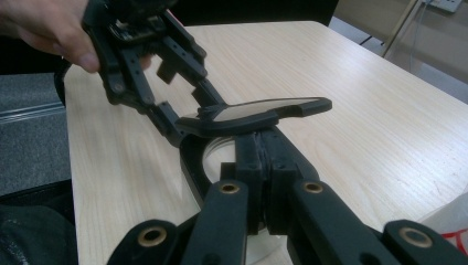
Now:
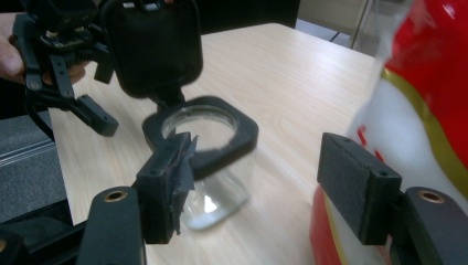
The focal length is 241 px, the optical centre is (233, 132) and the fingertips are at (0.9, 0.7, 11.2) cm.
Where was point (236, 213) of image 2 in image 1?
[264, 258]
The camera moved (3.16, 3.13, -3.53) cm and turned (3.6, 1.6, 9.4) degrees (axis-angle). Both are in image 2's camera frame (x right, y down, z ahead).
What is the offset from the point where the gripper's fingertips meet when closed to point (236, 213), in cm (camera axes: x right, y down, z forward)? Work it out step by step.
Same point in image 1: (264, 258)
Lens distortion: small
Without the rotation = (264, 258) rotated by (-3.6, -1.6, -9.4) degrees = (280, 271)
Disparity in y = 271 - 213 = 58 px
Pixels from centre = 271 - 132 = 139 px
Depth = (focal length × move down - pixels from centre × move ahead) / disparity = (241 × 3.13 - 139 × (-3.53)) / 58 = (754.33 - (-490.67)) / 58 = 1245 / 58 = 21.5 cm
Right of the camera = (x - centre x) × depth / focal length = (236 - 233) × 21.5 / 241 = 0.3 cm
Down from the camera = (y - centre y) × depth / focal length = (213 - 132) × 21.5 / 241 = 7.2 cm
From the fingertips = (right, down, depth) - fingertips = (0.3, 7.2, 21.5) - (0.9, 0.7, 11.2) = (-0.6, 6.5, 10.3) cm
Is that point where the fingertips would close? no
